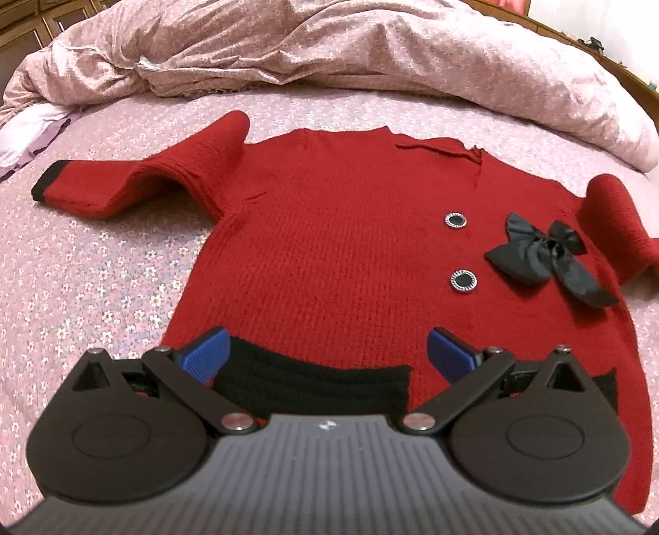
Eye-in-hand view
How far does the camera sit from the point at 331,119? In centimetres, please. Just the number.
42.8

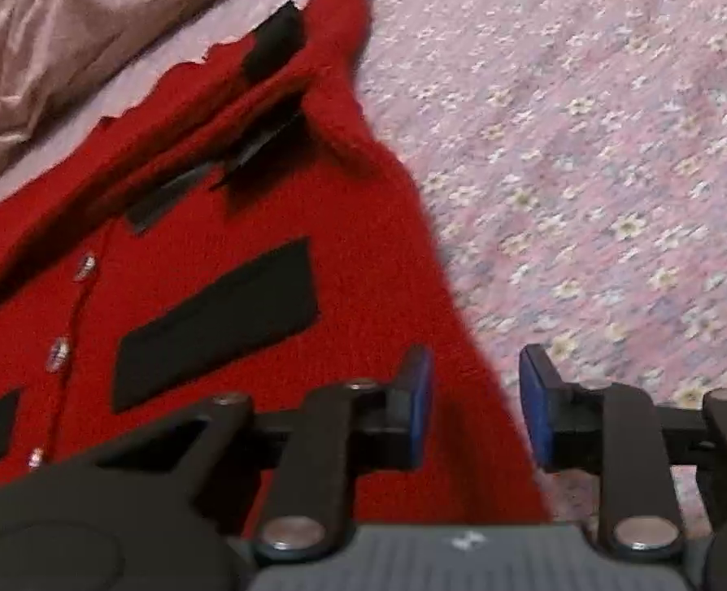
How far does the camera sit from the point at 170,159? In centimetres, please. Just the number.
36.3

